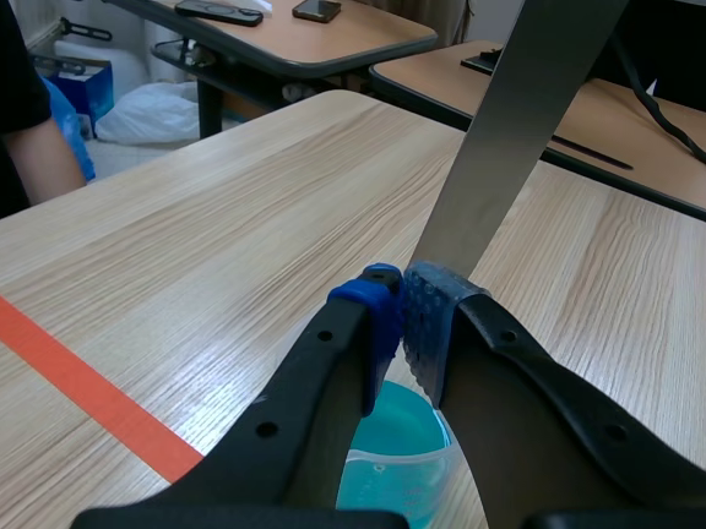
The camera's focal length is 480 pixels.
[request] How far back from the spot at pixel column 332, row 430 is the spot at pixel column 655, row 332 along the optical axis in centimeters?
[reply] 30.3
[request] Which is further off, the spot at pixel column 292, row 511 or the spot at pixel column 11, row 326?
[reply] spot at pixel column 11, row 326
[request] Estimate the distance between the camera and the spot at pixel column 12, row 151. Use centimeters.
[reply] 55.3
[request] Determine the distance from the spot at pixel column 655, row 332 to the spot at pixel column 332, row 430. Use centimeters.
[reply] 39.4
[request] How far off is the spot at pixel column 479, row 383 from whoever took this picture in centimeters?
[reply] 9.1
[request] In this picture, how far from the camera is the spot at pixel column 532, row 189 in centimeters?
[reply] 55.1
